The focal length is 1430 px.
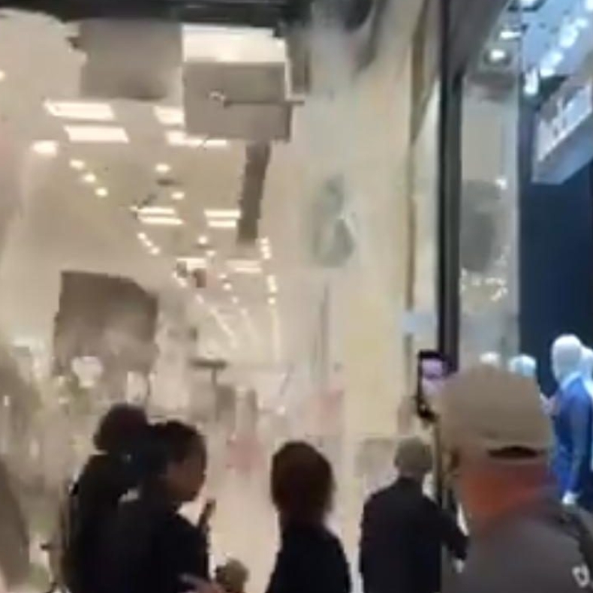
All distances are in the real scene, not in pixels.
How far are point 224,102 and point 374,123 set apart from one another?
68 cm

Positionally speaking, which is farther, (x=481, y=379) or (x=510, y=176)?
(x=510, y=176)

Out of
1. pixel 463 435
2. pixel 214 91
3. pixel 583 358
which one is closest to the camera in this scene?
pixel 463 435

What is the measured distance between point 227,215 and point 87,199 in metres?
0.62

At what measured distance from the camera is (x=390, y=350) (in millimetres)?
6253

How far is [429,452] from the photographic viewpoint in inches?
209

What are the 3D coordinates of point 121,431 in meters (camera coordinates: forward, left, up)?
(3.86, 0.47, -0.37)

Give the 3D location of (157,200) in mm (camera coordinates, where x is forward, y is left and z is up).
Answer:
(6369, 624, 429)

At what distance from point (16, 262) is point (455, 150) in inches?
77.8

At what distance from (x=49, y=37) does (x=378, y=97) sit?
1527 millimetres

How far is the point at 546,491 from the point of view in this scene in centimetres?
205

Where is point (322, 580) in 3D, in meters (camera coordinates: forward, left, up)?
(3.55, -0.06, -0.71)

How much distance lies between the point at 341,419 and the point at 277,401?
0.29 metres

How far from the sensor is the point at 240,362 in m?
6.19

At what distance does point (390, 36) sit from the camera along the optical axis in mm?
6401

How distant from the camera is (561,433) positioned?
4782 mm

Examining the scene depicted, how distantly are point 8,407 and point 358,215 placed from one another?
1731 mm

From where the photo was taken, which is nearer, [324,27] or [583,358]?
[583,358]

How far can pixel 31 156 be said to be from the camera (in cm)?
632

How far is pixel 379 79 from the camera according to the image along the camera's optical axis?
20.9 ft

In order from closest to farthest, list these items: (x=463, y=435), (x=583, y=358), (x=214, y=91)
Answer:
(x=463, y=435) → (x=583, y=358) → (x=214, y=91)

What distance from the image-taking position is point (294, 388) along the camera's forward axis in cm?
622

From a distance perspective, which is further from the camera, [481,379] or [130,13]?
[130,13]
